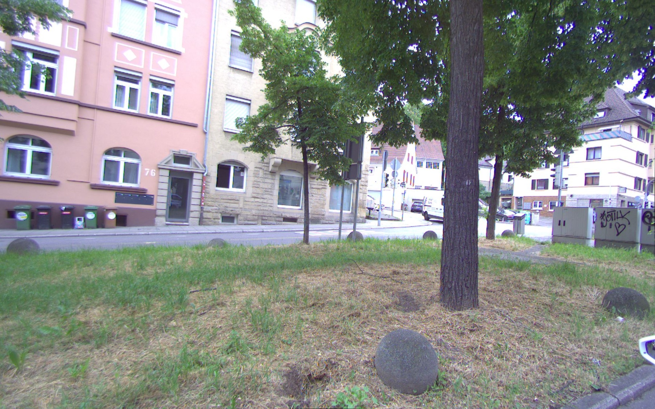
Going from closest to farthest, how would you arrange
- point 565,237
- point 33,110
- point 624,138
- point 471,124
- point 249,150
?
point 471,124
point 249,150
point 565,237
point 33,110
point 624,138

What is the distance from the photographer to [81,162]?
1437 centimetres

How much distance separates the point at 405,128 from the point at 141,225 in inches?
547

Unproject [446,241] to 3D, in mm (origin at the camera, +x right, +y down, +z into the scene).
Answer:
(1386, 398, 4015)

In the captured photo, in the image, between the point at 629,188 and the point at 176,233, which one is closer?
the point at 176,233

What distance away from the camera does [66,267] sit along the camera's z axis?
5.31m

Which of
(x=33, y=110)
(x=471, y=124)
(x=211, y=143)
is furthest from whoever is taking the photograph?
(x=211, y=143)

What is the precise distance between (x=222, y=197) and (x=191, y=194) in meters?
1.49

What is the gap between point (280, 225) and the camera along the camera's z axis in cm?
1713

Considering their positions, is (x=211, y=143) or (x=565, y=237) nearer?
(x=565, y=237)

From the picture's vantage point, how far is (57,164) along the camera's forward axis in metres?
14.0

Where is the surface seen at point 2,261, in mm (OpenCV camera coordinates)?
(-5554, 884, 5699)

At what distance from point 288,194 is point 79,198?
390 inches

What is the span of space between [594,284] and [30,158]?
22.6m

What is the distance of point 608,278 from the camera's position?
6106 mm

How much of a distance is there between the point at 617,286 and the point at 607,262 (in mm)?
3270

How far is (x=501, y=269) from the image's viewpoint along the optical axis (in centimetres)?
612

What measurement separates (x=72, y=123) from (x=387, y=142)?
14369mm

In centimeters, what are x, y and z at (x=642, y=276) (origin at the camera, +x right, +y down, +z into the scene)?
(599, 127, 643)

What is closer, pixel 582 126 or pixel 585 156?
pixel 585 156

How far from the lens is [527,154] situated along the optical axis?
10.4 metres

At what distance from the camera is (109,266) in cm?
548

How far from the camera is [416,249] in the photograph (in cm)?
726
